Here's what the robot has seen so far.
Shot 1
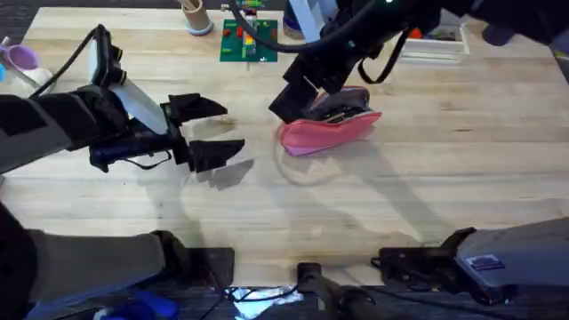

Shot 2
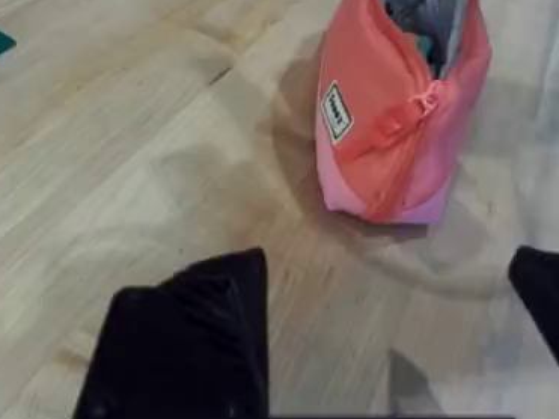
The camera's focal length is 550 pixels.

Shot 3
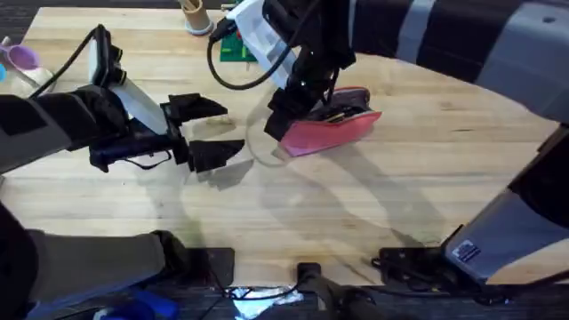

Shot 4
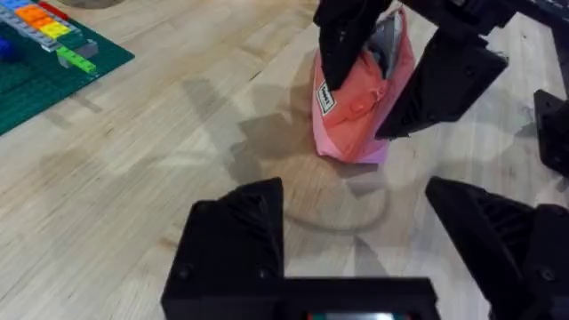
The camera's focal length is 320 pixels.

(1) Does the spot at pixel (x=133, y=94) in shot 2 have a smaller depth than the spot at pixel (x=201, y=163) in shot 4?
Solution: nope
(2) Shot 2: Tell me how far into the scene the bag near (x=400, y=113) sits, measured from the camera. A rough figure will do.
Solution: ~11in
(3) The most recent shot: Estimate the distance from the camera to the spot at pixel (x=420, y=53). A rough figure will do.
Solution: ~21in
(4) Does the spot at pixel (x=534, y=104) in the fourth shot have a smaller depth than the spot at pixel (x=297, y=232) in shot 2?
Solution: nope
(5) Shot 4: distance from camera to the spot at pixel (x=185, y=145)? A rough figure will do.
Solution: ~12in
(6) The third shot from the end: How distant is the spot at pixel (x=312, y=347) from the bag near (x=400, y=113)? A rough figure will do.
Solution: ~5in
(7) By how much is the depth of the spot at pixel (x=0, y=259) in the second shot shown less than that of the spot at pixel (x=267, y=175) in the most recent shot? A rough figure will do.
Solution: 2in
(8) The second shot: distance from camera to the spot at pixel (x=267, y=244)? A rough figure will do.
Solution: ~12in
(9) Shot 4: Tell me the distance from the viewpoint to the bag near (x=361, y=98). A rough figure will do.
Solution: ~11in
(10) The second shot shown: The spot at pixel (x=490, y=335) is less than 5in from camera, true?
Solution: nope
